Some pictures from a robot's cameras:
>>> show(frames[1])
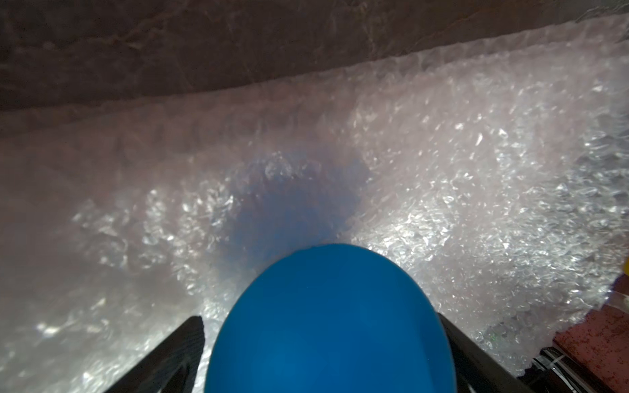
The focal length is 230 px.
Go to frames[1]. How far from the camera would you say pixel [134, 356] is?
around 10.9 cm
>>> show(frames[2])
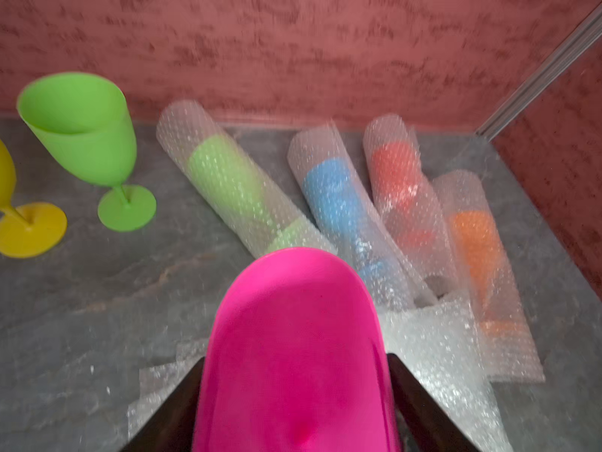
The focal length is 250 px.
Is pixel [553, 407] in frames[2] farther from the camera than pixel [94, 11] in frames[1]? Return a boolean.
true
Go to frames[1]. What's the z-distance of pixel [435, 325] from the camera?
around 7.4 cm
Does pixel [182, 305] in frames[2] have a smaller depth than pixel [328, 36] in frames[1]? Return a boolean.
false
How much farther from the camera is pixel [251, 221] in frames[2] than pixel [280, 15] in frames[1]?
24.5 cm
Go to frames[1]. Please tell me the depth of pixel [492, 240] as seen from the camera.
around 14.3 cm
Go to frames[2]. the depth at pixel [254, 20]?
around 38.0 cm
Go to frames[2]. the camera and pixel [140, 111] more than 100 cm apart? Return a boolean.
false
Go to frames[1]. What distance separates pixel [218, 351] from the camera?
around 7.6 cm
